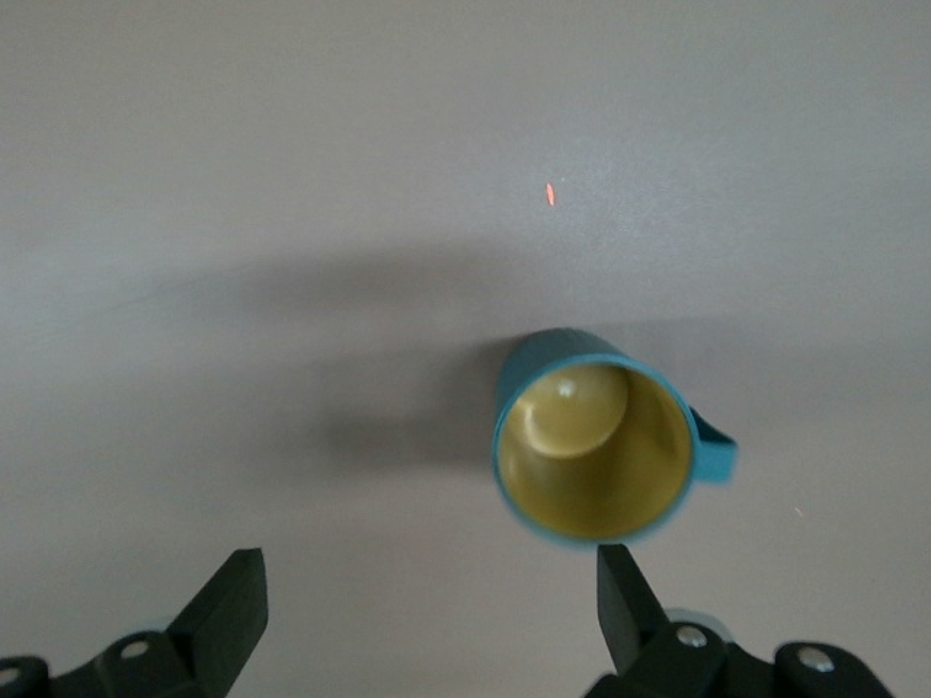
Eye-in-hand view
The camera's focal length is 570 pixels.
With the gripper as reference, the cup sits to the right.
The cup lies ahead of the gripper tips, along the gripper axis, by 14.0cm.
